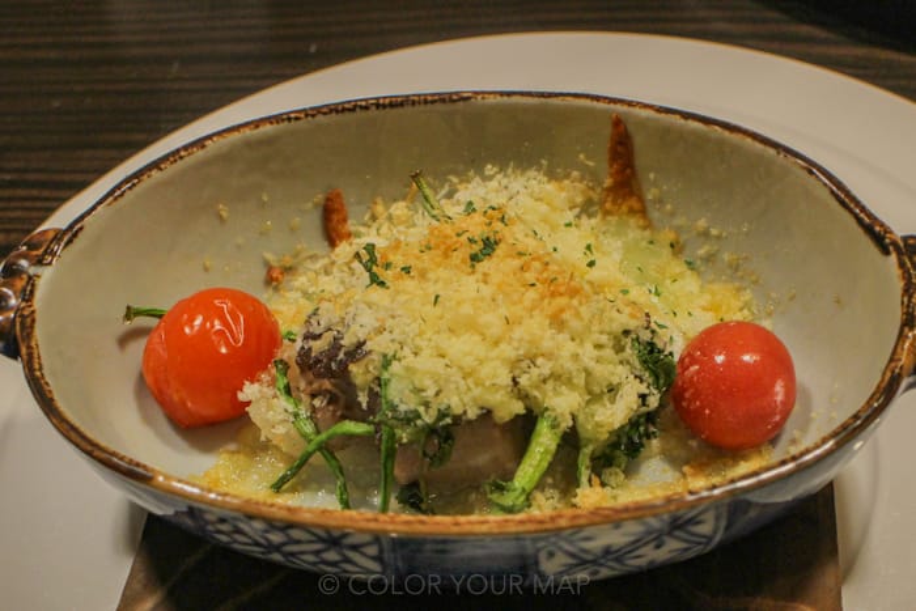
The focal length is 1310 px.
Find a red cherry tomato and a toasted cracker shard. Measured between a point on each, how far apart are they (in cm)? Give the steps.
Red cherry tomato: pixel (208, 355), depth: about 27.4 cm
Toasted cracker shard: pixel (622, 175), depth: about 30.1 cm
Difference in the image plane: about 9.9 cm
Depth difference = 30.1 - 27.4 = 2.7 cm
Distance = sqrt(difference in the image plane^2 + depth difference^2) = sqrt(9.9^2 + 2.7^2) = 10.3 cm
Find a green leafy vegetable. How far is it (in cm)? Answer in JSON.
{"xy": [386, 436], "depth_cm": 24.5}
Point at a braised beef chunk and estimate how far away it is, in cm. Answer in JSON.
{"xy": [330, 377], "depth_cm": 25.7}
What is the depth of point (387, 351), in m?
0.247
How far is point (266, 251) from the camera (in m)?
0.311
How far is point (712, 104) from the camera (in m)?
0.336
